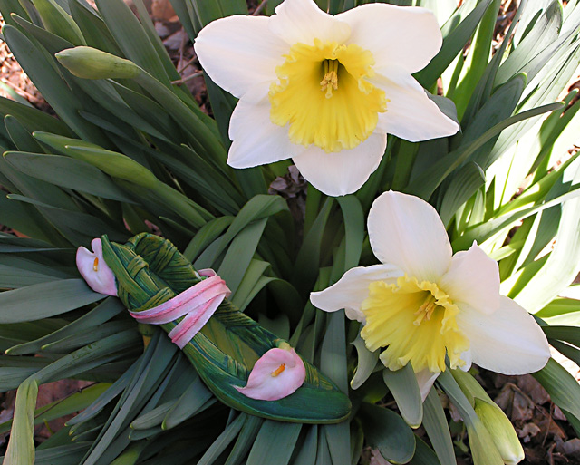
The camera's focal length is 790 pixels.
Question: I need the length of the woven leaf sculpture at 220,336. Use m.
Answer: 0.122 metres.

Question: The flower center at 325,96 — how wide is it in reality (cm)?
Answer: Looks like 4.9 centimetres.

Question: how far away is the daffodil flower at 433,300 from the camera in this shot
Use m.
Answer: Looks like 0.319 metres.

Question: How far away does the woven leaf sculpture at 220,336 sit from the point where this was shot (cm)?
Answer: 33.3 centimetres.

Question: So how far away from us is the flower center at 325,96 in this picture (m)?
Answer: Looks like 0.350 metres.

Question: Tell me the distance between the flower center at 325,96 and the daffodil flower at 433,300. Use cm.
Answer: 10.2 centimetres

